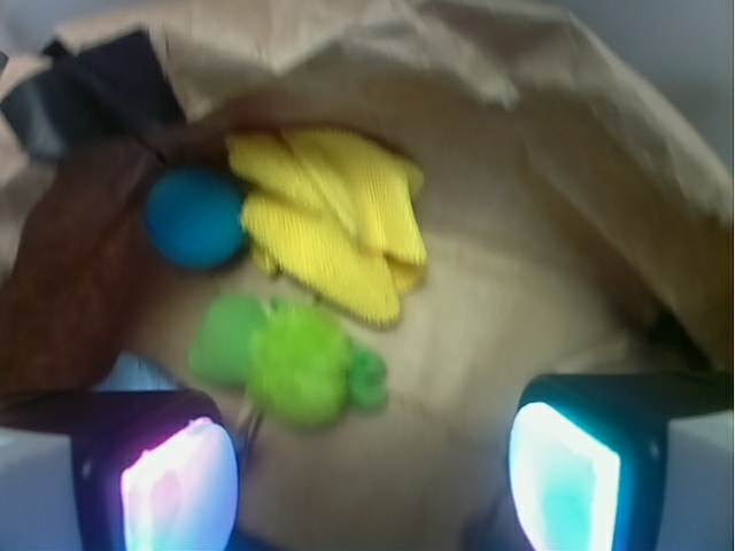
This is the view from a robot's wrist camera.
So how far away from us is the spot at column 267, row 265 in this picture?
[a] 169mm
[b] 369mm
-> [a] 169mm
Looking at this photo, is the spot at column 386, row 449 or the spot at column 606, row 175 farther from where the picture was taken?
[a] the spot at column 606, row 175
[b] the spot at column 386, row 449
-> [b] the spot at column 386, row 449
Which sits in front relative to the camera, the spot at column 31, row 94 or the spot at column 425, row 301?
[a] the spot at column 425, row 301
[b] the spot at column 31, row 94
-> [b] the spot at column 31, row 94
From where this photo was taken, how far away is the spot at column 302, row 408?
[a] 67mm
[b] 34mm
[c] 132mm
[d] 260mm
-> [c] 132mm
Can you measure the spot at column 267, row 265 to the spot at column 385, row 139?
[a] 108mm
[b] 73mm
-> [b] 73mm
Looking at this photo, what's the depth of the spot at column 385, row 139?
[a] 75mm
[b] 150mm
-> [b] 150mm
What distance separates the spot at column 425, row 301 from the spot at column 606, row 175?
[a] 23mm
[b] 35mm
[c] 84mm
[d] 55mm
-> [c] 84mm
